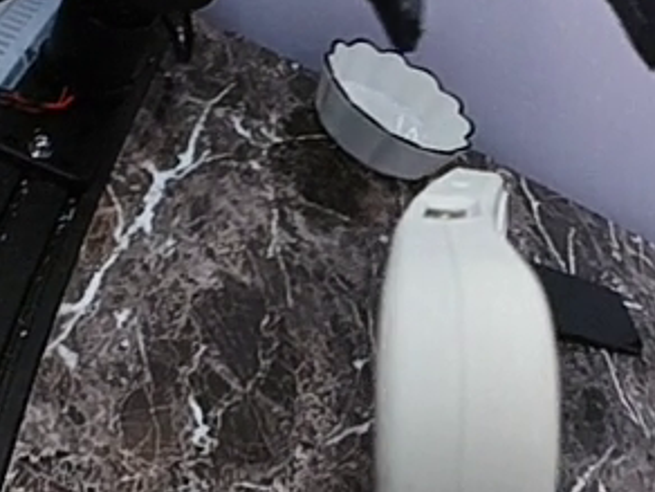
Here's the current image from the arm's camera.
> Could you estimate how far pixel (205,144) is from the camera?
The depth at pixel (205,144) is 20.5 inches.
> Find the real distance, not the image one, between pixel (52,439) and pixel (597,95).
The segment joining pixel (52,439) and pixel (597,95) has a length of 23.9 inches.
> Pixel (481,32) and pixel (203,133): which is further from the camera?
Comparing how far pixel (481,32) and pixel (203,133) are from the camera, the farther is pixel (481,32).
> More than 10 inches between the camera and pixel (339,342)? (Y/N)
Y
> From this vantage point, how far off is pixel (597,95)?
From the lens, pixel (597,95) is about 28.5 inches away.
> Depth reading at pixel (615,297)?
Measured from the camera, pixel (615,297) is 25.3 inches away.
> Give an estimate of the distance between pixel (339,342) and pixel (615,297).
Measured in 3D, the distance from pixel (339,342) to pixel (615,297) is 12.2 inches.
